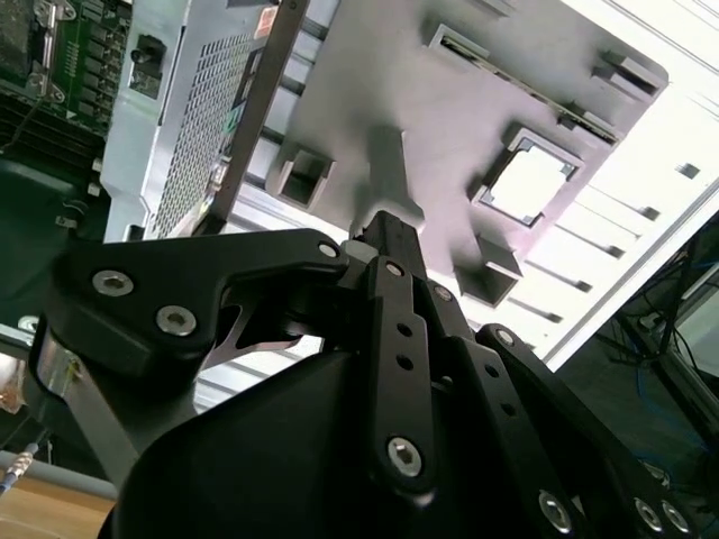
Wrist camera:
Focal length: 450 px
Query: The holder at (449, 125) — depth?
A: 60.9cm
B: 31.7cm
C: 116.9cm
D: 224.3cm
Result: B: 31.7cm
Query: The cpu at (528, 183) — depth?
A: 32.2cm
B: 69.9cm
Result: A: 32.2cm
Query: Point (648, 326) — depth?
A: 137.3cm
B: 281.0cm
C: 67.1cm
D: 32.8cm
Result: A: 137.3cm
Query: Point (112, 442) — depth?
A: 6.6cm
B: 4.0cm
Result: A: 6.6cm
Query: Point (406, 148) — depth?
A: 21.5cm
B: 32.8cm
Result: B: 32.8cm
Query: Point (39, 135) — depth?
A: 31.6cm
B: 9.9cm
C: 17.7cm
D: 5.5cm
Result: A: 31.6cm
